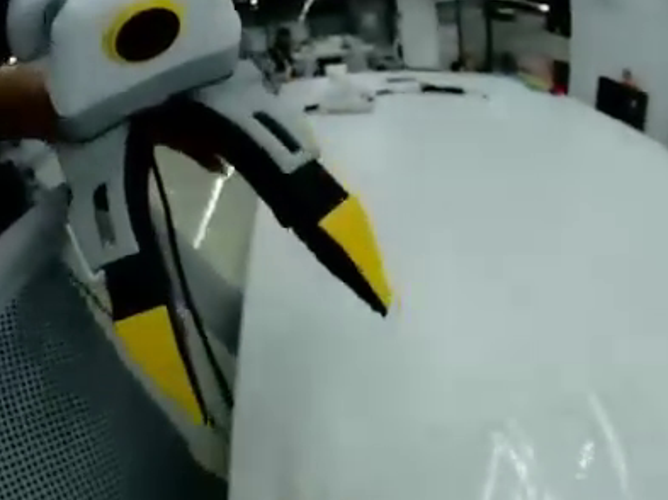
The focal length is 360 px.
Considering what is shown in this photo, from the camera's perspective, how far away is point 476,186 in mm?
437

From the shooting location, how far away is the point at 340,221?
0.471 feet

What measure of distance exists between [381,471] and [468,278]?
180 millimetres

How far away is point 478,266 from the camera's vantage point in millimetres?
302

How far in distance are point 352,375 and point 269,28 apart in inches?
209.10

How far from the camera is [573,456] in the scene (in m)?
0.152

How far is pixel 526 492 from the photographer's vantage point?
0.142 metres

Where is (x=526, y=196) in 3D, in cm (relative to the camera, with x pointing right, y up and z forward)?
(24.2, 8.0, 41.2)

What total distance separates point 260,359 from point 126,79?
0.195 m

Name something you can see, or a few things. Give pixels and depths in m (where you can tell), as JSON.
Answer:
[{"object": "counter", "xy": [537, 259], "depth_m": 0.306}, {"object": "grey mesh chair", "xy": [11, 497]}, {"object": "bag", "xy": [571, 497], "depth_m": 0.132}]

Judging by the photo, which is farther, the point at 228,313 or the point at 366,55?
the point at 366,55

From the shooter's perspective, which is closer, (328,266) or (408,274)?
(328,266)

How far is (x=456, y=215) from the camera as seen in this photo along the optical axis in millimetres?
376

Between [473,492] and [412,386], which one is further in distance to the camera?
[412,386]

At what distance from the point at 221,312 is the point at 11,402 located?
178 mm

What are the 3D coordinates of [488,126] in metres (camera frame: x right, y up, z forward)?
(0.320, 0.275, 0.683)

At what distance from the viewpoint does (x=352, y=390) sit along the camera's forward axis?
211mm

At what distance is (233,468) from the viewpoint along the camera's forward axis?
0.171 m
